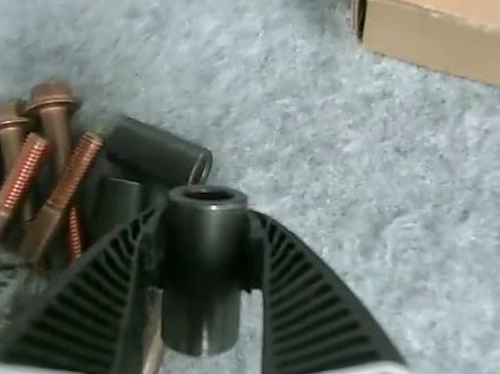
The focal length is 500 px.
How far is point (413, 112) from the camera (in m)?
0.17
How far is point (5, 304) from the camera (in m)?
0.14
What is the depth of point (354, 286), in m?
0.16
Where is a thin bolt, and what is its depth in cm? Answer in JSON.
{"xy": [43, 228], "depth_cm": 16.7}
